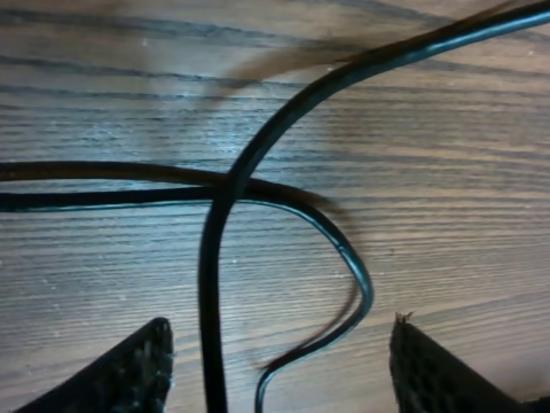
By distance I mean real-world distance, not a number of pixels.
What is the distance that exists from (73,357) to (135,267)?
6.6 centimetres

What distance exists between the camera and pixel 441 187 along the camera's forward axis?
0.399 ft

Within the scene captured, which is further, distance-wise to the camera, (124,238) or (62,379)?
(62,379)

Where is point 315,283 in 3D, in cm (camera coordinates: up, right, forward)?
(-3.1, 1.6, 14.9)

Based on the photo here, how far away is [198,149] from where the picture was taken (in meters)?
0.097

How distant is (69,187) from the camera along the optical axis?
9.9 centimetres

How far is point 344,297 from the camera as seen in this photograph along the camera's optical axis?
0.160 metres

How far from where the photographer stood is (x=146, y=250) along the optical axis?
0.120 m

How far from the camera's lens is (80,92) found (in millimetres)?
82

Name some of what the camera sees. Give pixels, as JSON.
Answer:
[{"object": "thick strand", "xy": [214, 288]}, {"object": "thin strand", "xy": [363, 282]}]

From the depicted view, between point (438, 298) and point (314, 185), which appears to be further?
point (438, 298)

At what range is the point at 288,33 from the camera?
80mm

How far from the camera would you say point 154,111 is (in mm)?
88

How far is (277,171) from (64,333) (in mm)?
108

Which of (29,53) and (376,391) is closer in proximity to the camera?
(29,53)

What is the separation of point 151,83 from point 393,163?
7.0 cm

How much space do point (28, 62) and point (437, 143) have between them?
4.08 inches

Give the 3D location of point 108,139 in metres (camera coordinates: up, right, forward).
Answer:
(0.016, -0.040, 0.091)
